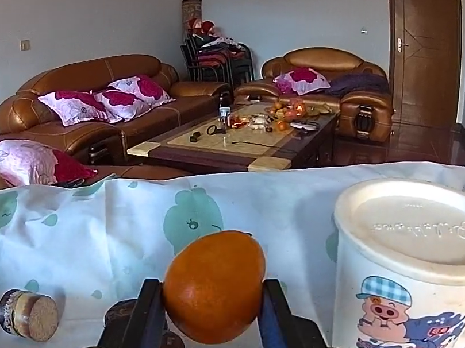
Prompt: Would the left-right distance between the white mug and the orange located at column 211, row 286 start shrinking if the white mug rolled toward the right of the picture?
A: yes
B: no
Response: B

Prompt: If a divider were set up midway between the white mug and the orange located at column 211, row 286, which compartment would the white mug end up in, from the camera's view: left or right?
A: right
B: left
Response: A

